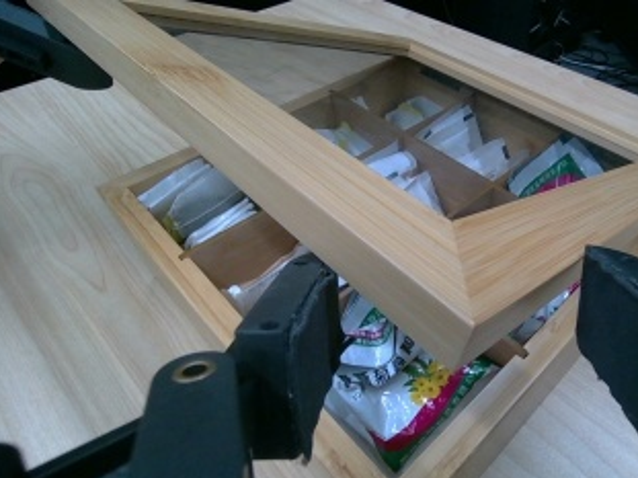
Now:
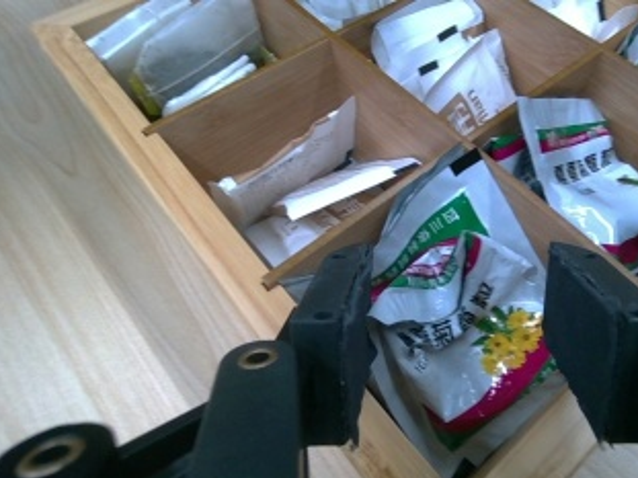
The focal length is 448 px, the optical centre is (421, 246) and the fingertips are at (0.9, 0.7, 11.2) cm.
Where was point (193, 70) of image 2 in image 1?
[207, 210]
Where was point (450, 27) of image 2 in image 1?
[393, 172]
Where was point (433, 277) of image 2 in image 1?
[375, 339]
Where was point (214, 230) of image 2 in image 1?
[229, 321]
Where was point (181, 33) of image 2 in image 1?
[202, 187]
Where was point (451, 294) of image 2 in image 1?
[388, 348]
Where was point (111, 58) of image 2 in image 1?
[155, 206]
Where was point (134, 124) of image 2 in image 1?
[173, 252]
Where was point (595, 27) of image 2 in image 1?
[490, 170]
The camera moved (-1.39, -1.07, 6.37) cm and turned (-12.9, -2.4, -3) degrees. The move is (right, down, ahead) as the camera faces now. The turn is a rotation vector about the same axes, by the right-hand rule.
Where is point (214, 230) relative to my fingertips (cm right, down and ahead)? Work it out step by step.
Match in image 1: (229, 321)
Lens distortion: small
With the camera's turn undone = (229, 321) rotated by (12.9, 2.4, 3) degrees = (252, 210)
Shift in x = 252 - 214 = 38 px
Pixels from centre = 252 - 421 = -169 px
Depth = (focal length · move right - pixels from centre · move ahead) / shift = (448 · (-1.39) - (-169) · 6.37) / 38 = (-622.72 - (-1076.53)) / 38 = 453.81 / 38 = 11.9 cm
Right of the camera = (x - centre x) · depth / focal length = (214 - 421) · 11.9 / 448 = -5.5 cm
Down from the camera = (y - centre y) · depth / focal length = (230 - 246) · 11.9 / 448 = -0.4 cm
Offset = (right, down, depth) - fingertips = (-5.5, -0.4, 11.9) - (0.9, 0.7, 11.2) = (-6.4, -1.1, 0.7) cm
Between the fingers? no
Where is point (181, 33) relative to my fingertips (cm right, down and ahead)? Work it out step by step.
Match in image 1: (202, 187)
Lens distortion: small
With the camera's turn undone = (202, 187) rotated by (12.9, 2.4, 3) degrees = (219, 70)
Shift in x = 219 - 181 = 38 px
Pixels from centre = 219 - 421 = -202 px
Depth = (focal length · move right - pixels from centre · move ahead) / shift = (448 · (-1.39) - (-202) · 6.37) / 38 = (-622.72 - (-1286.74)) / 38 = 664.02 / 38 = 17.5 cm
Right of the camera = (x - centre x) · depth / focal length = (181 - 421) · 17.5 / 448 = -9.4 cm
Down from the camera = (y - centre y) · depth / focal length = (33 - 246) · 17.5 / 448 = -8.3 cm
Offset = (right, down, depth) - fingertips = (-9.4, -8.3, 17.5) - (0.9, 0.7, 11.2) = (-10.3, -9.0, 6.3) cm
Between the fingers? no
